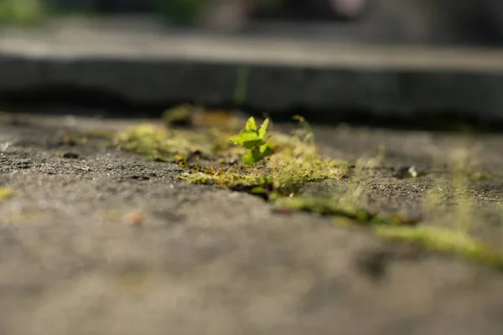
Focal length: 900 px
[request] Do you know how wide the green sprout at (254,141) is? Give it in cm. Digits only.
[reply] 2.1
